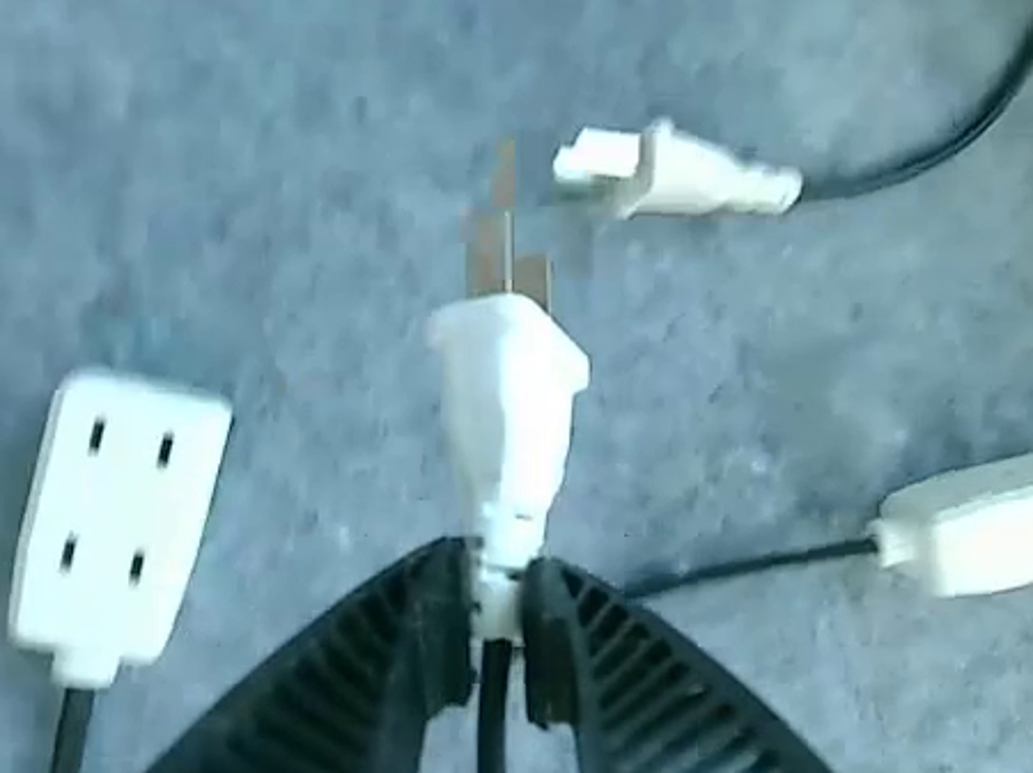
What size is the white outlet block along its longest edge (millimetres)?
60
Out of the white two-prong plug and the white outlet block, which one is the farther away?
white outlet block
Could you tell me how far apart the white two-prong plug at pixel (508,393) and the white outlet block at pixel (118,514) really are (millimetres)?
93
